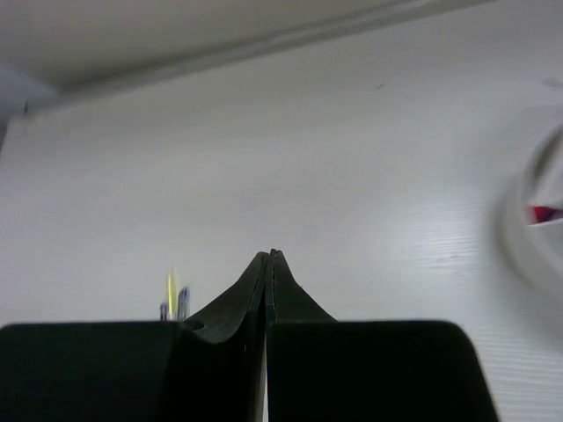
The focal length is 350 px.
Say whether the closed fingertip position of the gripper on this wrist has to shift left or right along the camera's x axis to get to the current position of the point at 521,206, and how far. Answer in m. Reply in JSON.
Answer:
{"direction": "right", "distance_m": 0.161}

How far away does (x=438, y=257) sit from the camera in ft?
1.064

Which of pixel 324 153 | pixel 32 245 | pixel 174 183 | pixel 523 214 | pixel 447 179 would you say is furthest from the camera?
pixel 32 245

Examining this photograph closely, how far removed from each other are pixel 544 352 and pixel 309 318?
298mm

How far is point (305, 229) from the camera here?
0.379m

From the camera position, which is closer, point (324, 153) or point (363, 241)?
point (363, 241)

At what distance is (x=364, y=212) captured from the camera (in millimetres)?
362

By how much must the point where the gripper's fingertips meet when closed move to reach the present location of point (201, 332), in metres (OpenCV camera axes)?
(-0.011, 0.004, -0.082)

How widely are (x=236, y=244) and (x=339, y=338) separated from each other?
0.376 metres

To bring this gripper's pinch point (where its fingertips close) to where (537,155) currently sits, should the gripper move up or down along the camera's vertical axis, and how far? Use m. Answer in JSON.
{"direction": "up", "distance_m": 0.059}

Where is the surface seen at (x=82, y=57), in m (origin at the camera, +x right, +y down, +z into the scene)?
(-0.320, -0.249, 0.547)

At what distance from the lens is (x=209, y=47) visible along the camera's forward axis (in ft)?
1.717

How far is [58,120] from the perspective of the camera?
602 mm

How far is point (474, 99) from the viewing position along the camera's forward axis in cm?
35.6

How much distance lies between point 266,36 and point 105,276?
1.311ft

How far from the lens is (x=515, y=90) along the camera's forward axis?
345mm

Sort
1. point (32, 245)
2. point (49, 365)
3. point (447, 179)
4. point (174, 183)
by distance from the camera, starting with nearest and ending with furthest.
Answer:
point (49, 365) → point (447, 179) → point (174, 183) → point (32, 245)

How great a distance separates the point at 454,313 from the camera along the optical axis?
12.06 inches

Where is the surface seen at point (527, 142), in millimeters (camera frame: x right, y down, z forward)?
(232, -67, 327)

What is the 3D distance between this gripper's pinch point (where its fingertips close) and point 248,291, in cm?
5.2

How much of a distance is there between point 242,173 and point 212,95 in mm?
140

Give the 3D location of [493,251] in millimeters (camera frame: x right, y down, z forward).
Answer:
(189, 34, 310)

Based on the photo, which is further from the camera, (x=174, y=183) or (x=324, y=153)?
(x=174, y=183)

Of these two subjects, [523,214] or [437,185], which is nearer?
[523,214]

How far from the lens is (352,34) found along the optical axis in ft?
1.427

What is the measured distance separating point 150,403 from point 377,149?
1.234 ft

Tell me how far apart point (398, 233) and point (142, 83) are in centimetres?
45.8
